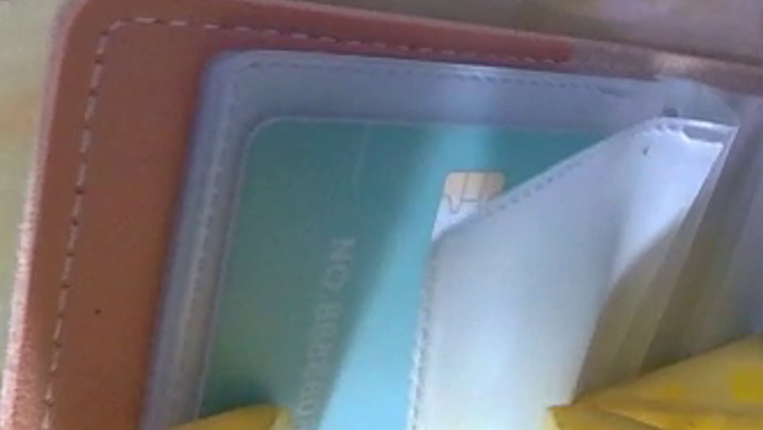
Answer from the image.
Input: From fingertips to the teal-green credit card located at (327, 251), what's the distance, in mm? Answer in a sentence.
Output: The teal-green credit card located at (327, 251) lies roughly 18 millimetres from the fingertips.
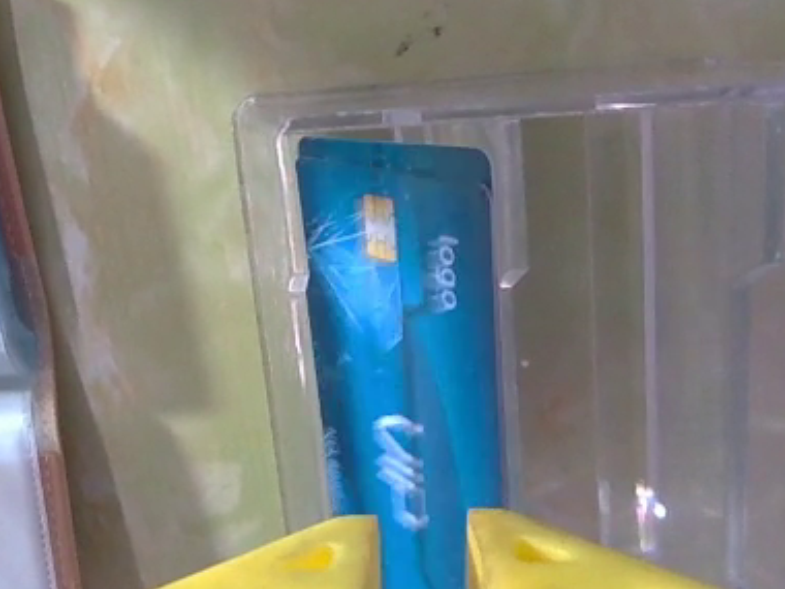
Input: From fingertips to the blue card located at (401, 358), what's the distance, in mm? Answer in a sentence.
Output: The blue card located at (401, 358) lies roughly 44 millimetres from the fingertips.
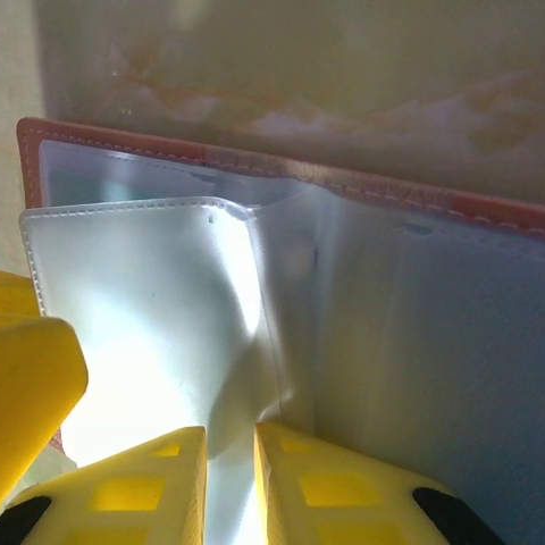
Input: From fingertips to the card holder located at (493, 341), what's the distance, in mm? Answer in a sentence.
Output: The card holder located at (493, 341) lies roughly 55 millimetres from the fingertips.
